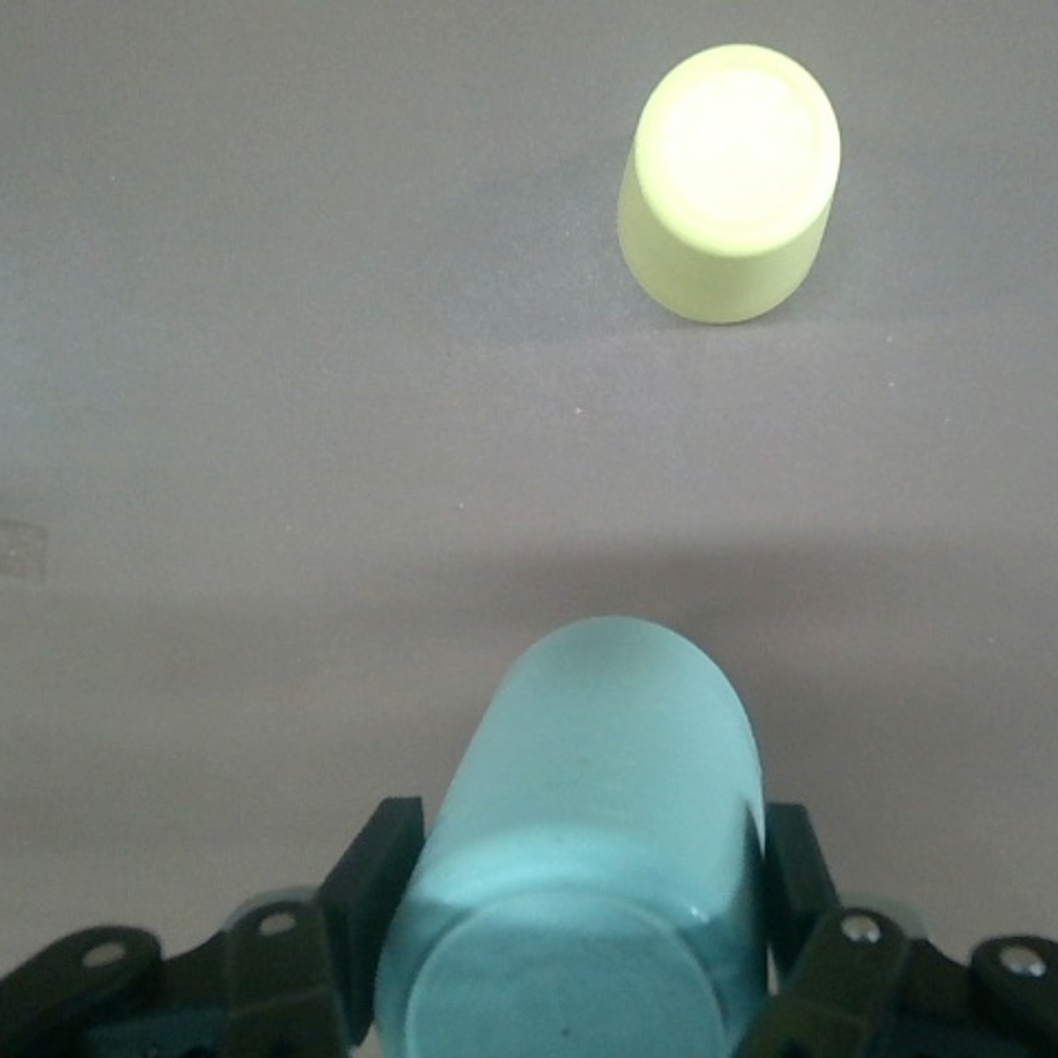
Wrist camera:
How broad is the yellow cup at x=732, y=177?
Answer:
about 5.7 centimetres
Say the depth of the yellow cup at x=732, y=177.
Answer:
about 23.1 centimetres
